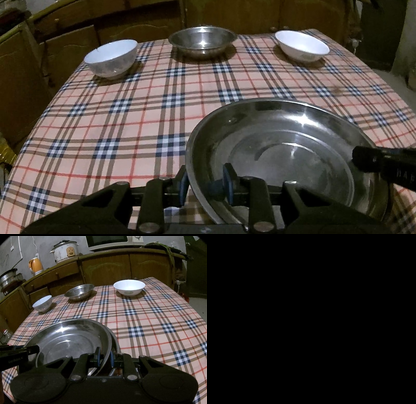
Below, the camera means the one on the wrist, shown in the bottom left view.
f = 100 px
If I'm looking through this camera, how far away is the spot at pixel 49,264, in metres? 1.006 metres.
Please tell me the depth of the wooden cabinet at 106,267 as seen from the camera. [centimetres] 62.8 centimetres.
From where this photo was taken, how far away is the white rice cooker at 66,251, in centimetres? 65.4 centimetres.
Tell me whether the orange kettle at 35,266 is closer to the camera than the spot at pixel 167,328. No.
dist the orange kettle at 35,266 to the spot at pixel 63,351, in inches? 43.3 inches.
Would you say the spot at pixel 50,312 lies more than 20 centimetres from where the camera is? Yes.
